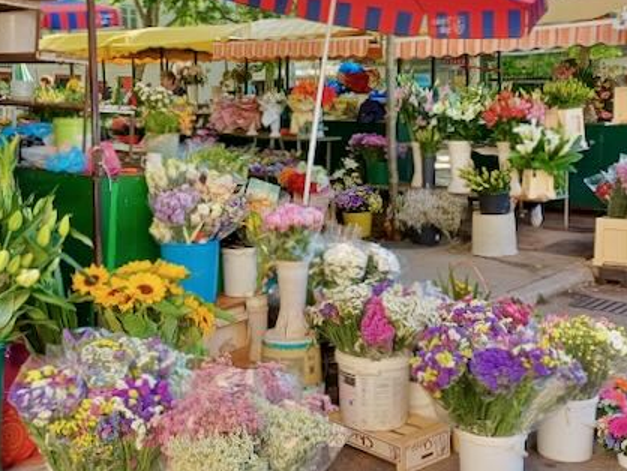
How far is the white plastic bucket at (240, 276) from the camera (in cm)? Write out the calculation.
Edges: (240, 247), (240, 299)
True size ≈ 27.7 cm
Size in pixels = 299 − 247 = 52 px
Focal length ≈ 860 px
Depth = focal length × true size ÷ size in pixels = 860 × 27.7 ÷ 52 = 458.1 cm
